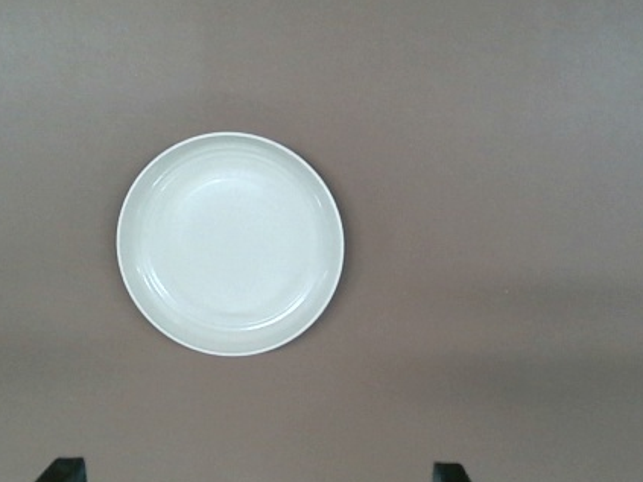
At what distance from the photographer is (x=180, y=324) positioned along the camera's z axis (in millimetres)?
531

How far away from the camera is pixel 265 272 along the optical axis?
0.533 m

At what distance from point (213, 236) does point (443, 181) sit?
0.691 ft

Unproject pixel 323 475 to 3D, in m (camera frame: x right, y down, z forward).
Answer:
(0.001, 0.231, 0.573)

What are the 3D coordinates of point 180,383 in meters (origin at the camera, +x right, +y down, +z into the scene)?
(-0.136, 0.137, 0.556)

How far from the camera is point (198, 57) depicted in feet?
1.669

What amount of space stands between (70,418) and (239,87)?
0.357 m

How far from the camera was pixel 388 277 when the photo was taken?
1.776ft

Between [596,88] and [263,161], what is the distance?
0.967 ft

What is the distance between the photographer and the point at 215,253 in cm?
53.0

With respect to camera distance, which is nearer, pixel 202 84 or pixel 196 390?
pixel 202 84

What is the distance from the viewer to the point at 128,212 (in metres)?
0.505

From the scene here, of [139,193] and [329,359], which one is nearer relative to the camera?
[139,193]

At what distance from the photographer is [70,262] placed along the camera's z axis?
0.536 meters

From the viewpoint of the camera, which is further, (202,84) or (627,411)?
(627,411)

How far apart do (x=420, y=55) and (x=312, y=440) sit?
36.9cm

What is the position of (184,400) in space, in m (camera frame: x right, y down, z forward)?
(-0.132, 0.154, 0.559)

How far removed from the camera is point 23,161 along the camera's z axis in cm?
52.1

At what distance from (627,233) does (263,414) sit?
376 mm

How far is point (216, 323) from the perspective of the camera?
537 millimetres

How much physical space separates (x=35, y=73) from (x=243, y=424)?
37.3 centimetres
